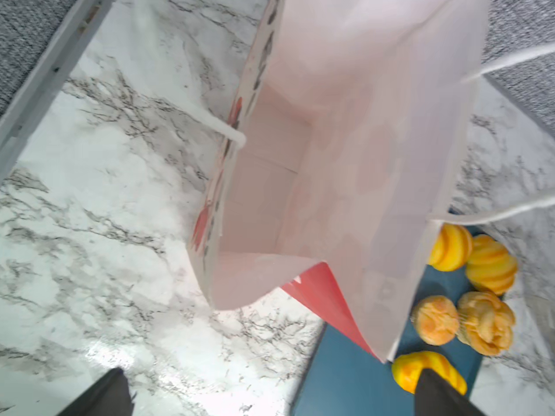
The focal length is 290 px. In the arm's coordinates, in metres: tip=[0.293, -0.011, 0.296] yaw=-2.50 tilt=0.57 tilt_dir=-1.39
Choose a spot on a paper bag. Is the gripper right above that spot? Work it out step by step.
Paper bag: pixel (278, 220)
Spot straight below the gripper: (203, 268)
Gap right in the picture ≈ 0.096 m
Gap up in the picture ≈ 0.055 m
Picture right, in the arm's axes = (cos(yaw), sin(yaw)) = (cos(-2.50), sin(-2.50)) = (-0.801, -0.598)
Picture up, in the arm's axes = (-sin(yaw), cos(yaw)) = (0.598, -0.801)
Move = gap right * picture right + gap up * picture up = 0.096 * (-0.801, -0.598) + 0.055 * (0.598, -0.801) = (-0.044, -0.101) m
Target = tip + move = (0.293, -0.011) + (-0.044, -0.101) = (0.249, -0.112) m
Distance to move = sqrt((-0.044)^2 + (-0.101)^2) = 0.110 m
Lined up (within 0.02 m)? 0.110 >= 0.02, so no
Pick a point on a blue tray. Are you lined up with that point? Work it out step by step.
Blue tray: pixel (351, 410)
Spot straight below the gripper: (203, 268)
Gap right in the picture ≈ 0.202 m
Gap up in the picture ≈ -0.191 m
Picture right, in the arm's axes = (cos(yaw), sin(yaw)) = (cos(-2.50), sin(-2.50)) = (-0.801, -0.598)
Picture up, in the arm's axes = (-sin(yaw), cos(yaw)) = (0.598, -0.801)
Move = gap right * picture right + gap up * picture up = 0.202 * (-0.801, -0.598) + (-0.191) * (0.598, -0.801) = (-0.276, 0.032) m
Target = tip + move = (0.293, -0.011) + (-0.276, 0.032) = (0.017, 0.021) m
Distance to move = sqrt((-0.276)^2 + 0.032^2) = 0.278 m
Lined up (within 0.02 m)? 0.278 >= 0.02, so no
